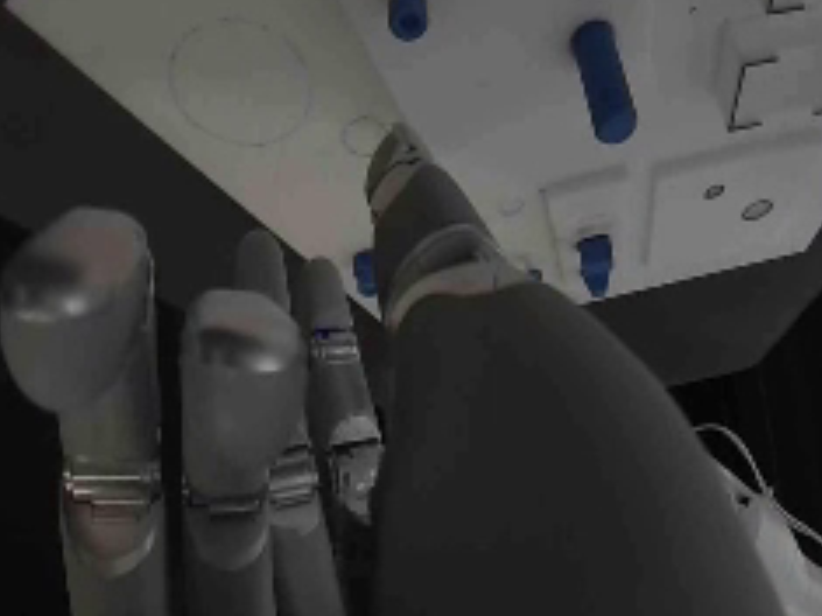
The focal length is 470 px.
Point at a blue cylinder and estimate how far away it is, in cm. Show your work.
Position in the image: (613, 113)
Endpoints: (587, 22), (620, 140)
Apparent span = √((620 − 587)² + (140 − 22)²) = 123 px
Actual span ≈ 4.0 cm
Distance = focal length × actual span / apparent span = 470 × 4.0 / 123 = 15.3 cm
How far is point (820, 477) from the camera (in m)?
1.20
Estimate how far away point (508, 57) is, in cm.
16.5
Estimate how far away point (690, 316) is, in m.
0.46
